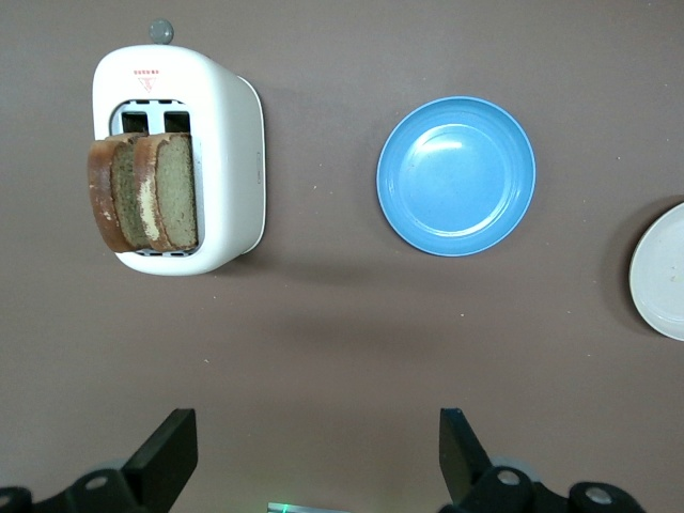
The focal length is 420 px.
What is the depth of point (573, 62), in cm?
50.8
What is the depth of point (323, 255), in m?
0.575
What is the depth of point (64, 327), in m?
0.618
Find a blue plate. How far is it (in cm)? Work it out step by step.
Position in the image: (456, 162)
Opposite edges: (456, 97), (456, 255)
Size in the image = 255 - 97 = 158 px
Real size ~ 19.8 cm
Distance from the camera = focal length * real size / size in the image = 420 * 19.8 / 158 = 52.6 cm
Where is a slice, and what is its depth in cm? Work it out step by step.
Position in the image: (162, 159)
Opposite edges: (160, 133), (171, 250)
Size in the image = sqrt((171 - 160)**2 + (250 - 133)**2) = 118 px
Real size ~ 10.0 cm
Distance from the camera = focal length * real size / size in the image = 420 * 10.0 / 118 = 35.6 cm
